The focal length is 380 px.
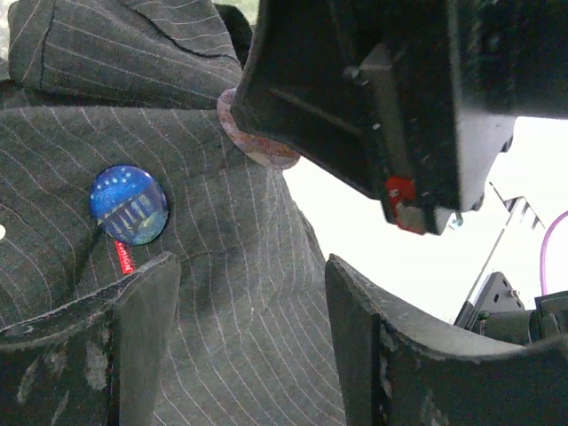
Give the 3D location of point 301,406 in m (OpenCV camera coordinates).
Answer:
(0.013, 0.152, 0.301)

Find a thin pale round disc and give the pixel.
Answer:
(259, 146)

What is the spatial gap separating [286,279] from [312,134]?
204mm

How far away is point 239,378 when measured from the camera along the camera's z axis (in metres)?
0.28

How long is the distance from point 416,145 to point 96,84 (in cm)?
18.6

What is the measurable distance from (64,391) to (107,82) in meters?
0.18

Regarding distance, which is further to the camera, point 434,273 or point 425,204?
point 434,273

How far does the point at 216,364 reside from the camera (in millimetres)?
277

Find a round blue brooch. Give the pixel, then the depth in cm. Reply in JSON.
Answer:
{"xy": [128, 204], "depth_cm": 19.1}

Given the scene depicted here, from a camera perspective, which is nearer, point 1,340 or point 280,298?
point 1,340

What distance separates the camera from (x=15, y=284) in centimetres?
18.1

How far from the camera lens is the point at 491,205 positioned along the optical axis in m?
0.58

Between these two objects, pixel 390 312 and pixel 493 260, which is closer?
pixel 390 312

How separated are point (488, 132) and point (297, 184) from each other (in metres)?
0.31

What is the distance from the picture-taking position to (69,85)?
0.20 metres

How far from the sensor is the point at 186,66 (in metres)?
0.20

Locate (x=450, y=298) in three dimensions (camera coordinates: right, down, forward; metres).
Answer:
(0.198, 0.102, 0.463)

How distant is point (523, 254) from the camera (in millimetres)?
591

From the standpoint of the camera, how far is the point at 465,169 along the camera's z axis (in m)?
0.07
